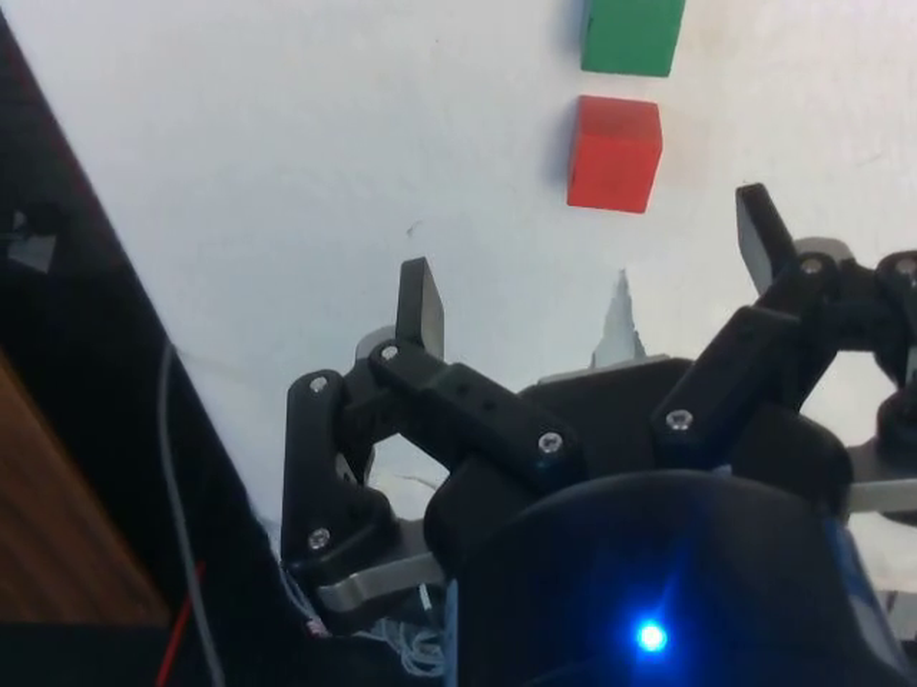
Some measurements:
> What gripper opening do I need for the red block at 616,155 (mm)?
Approximately 51 mm.
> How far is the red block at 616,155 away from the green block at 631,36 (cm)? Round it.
Roughly 7 cm.
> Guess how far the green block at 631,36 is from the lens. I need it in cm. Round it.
It's 46 cm away.
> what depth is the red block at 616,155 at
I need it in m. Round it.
0.51 m.
